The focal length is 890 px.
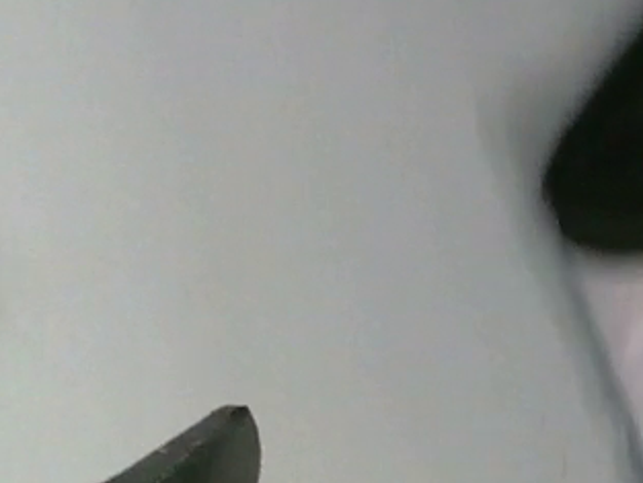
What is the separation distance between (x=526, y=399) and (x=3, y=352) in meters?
0.15

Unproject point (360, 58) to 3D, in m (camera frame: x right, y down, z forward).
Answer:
(0.011, -0.049, 0.247)

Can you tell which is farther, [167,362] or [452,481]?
[452,481]

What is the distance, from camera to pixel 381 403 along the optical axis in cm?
25.9

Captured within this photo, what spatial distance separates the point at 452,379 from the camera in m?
0.26

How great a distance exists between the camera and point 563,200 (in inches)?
10.17

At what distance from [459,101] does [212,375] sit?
0.338 ft

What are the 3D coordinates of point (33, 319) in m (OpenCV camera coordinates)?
(-0.071, 0.020, 0.235)

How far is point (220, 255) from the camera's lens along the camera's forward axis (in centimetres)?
24.4

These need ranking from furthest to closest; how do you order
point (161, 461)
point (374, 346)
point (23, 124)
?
1. point (374, 346)
2. point (23, 124)
3. point (161, 461)

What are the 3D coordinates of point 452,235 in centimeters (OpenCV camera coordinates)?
(3.9, -0.2, 25.8)

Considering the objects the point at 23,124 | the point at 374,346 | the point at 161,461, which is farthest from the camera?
the point at 374,346

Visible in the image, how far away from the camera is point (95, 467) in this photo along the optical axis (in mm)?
242

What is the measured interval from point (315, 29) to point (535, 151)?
7.3cm

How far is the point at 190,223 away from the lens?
0.790 feet

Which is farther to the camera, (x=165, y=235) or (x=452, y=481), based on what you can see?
(x=452, y=481)

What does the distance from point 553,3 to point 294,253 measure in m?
0.10

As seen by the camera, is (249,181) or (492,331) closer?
(249,181)

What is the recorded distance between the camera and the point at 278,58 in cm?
24.2

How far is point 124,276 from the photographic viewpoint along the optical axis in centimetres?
23.8

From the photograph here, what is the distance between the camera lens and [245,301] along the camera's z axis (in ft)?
0.81

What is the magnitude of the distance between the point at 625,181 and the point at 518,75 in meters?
0.04
